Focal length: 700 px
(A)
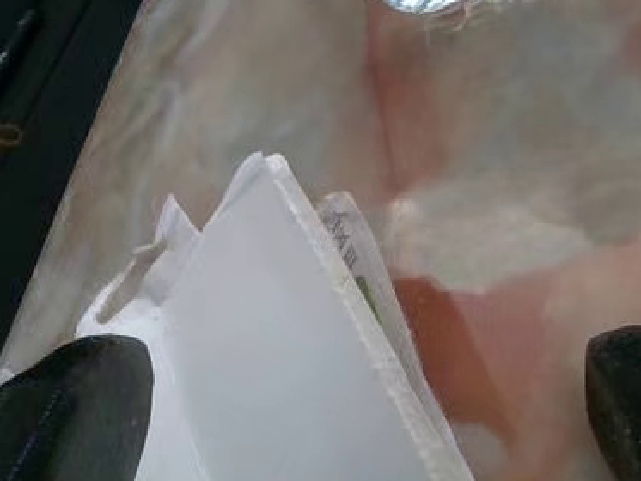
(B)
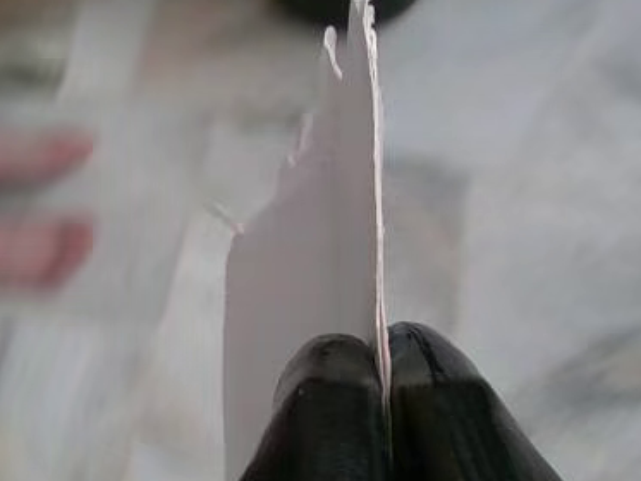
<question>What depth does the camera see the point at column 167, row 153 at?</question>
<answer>90.1 cm</answer>
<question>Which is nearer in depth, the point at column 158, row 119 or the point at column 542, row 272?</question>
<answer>the point at column 542, row 272</answer>
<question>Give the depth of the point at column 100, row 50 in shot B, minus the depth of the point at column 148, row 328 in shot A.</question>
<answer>82.5 cm</answer>
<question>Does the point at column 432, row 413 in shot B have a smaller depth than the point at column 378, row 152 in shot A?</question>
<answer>yes</answer>
